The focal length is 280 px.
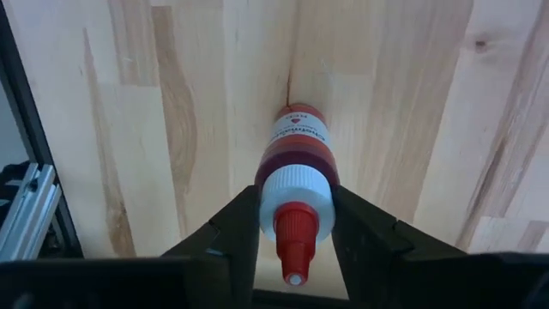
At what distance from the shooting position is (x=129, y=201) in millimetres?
224

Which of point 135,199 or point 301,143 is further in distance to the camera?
point 135,199

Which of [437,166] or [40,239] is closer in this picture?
[437,166]

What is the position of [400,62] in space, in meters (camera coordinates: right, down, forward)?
(0.072, -0.053, 0.159)

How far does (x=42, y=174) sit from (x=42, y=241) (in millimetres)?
52

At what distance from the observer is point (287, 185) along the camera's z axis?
0.093 m

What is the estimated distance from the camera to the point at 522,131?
16.6 cm

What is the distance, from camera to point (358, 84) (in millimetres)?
167

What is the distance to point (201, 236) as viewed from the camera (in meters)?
0.067

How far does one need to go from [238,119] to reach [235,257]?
0.429ft

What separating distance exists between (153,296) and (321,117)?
14.3cm

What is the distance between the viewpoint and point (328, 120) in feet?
0.583

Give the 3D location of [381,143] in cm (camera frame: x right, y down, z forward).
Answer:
(6.9, -0.7, 17.9)

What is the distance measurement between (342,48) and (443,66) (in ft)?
0.191

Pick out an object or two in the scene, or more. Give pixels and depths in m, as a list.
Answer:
- red food coloring bottle (296, 150): 0.109 m

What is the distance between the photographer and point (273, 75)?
0.171 meters

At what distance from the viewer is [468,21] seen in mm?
147

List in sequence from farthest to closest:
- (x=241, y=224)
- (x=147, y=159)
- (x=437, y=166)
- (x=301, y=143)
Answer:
(x=147, y=159) > (x=437, y=166) > (x=301, y=143) > (x=241, y=224)
